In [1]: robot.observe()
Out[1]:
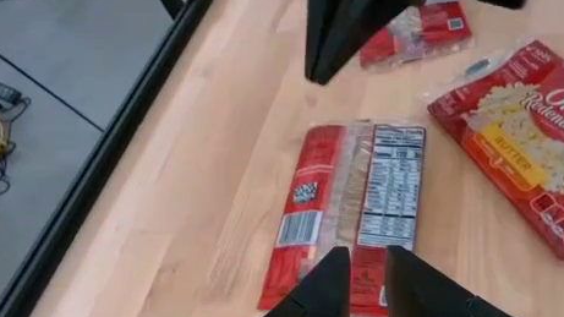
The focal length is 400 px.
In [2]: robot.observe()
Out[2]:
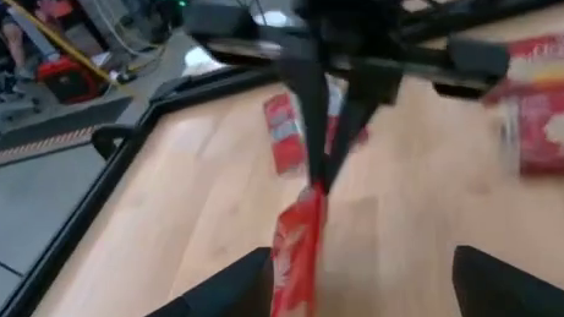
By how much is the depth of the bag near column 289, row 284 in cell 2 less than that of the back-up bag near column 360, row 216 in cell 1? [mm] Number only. 90
